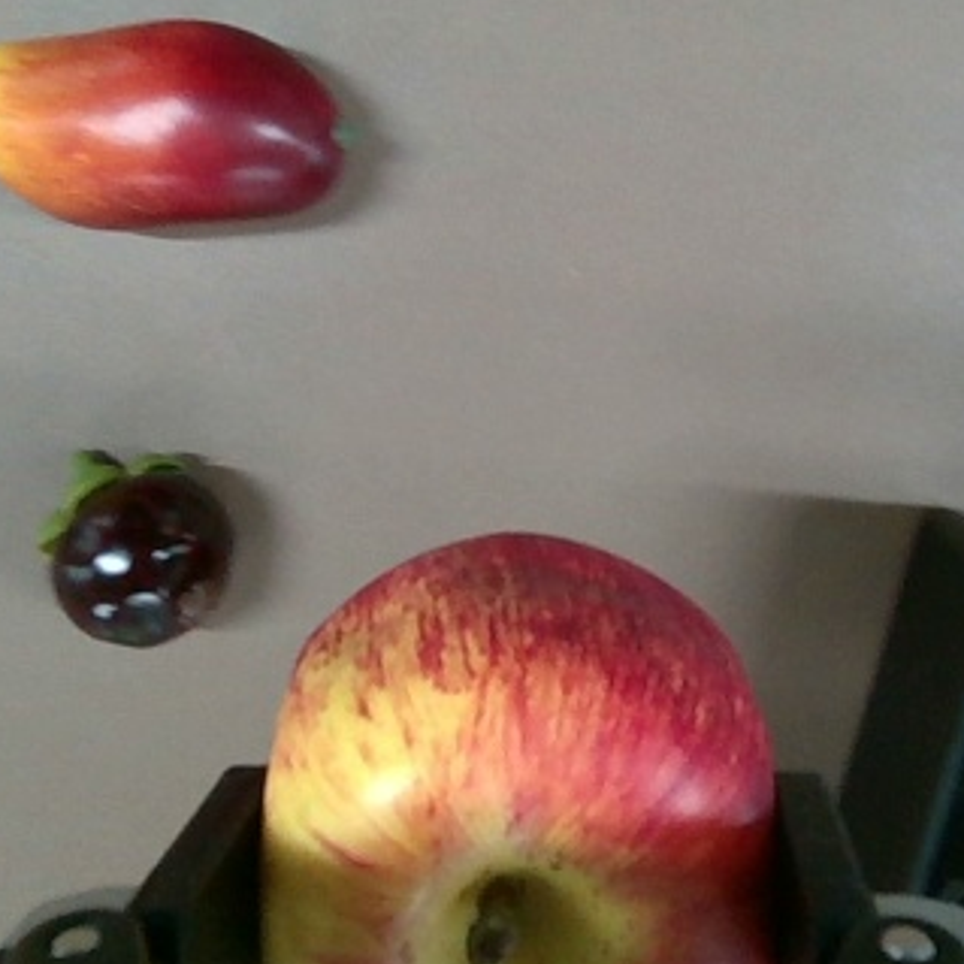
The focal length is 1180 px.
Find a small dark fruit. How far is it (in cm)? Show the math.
Pixel: (140, 551)
Edge pixels: (46, 535), (227, 571)
Size in the image = √((227 - 46)² + (571 - 535)²) = 185 px
Actual size ≈ 6.0 cm
Depth = focal length × actual size / size in the image = 1180 × 6.0 / 185 = 38.3 cm
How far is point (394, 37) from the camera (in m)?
0.405
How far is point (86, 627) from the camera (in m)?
0.386
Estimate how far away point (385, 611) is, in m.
0.151
